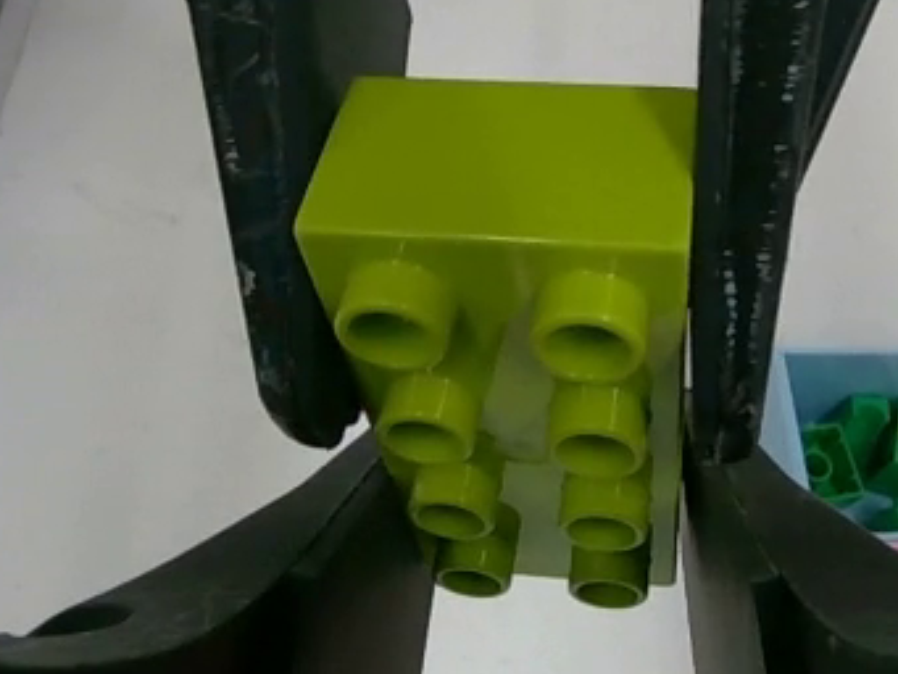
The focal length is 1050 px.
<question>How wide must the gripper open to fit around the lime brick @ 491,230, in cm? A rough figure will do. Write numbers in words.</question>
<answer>Three centimetres.</answer>
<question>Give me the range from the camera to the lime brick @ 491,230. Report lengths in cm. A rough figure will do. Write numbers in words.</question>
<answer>Eight centimetres.</answer>
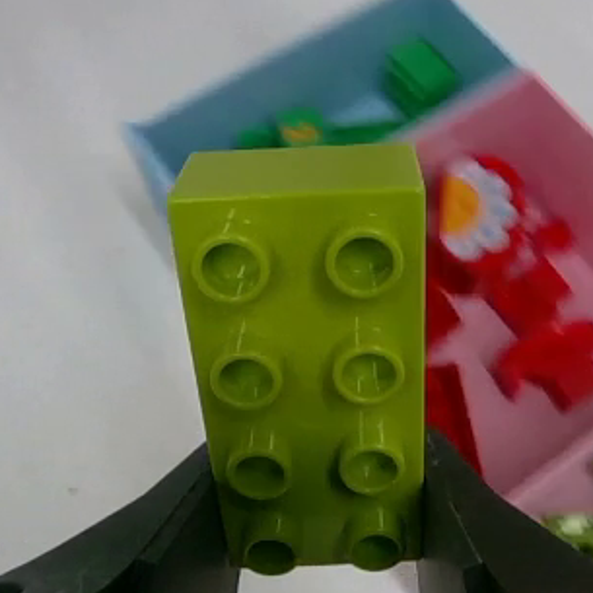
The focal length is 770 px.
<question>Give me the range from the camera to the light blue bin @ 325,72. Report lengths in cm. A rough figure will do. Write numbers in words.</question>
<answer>Thirty-eight centimetres.</answer>
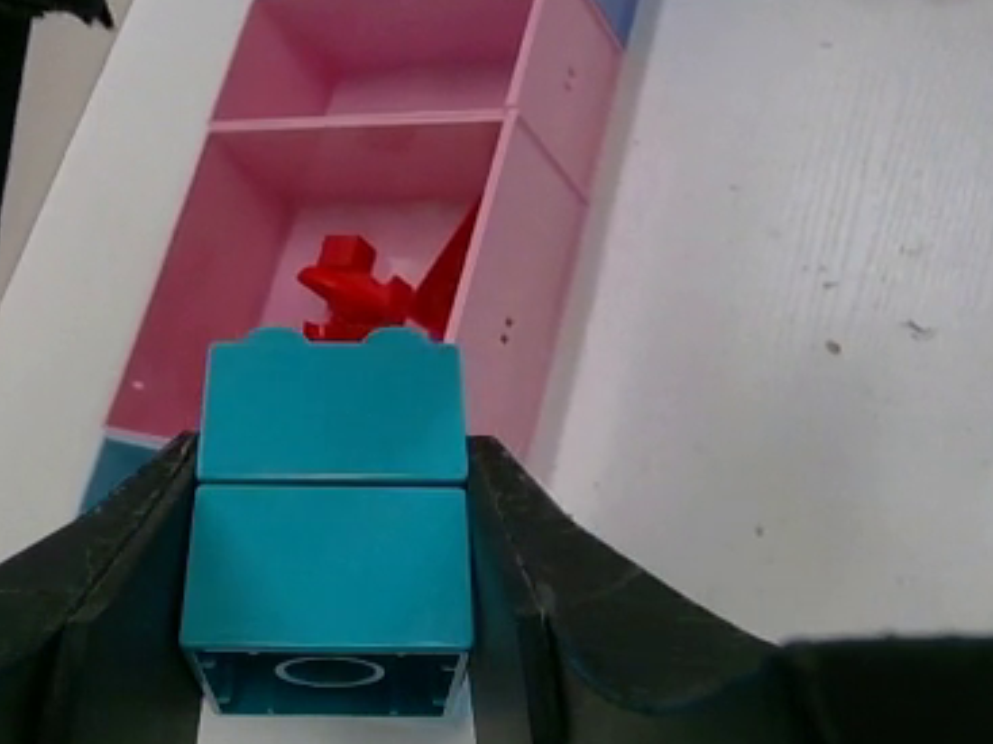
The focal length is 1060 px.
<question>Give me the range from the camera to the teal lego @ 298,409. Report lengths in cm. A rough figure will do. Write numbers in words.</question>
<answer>Thirteen centimetres.</answer>
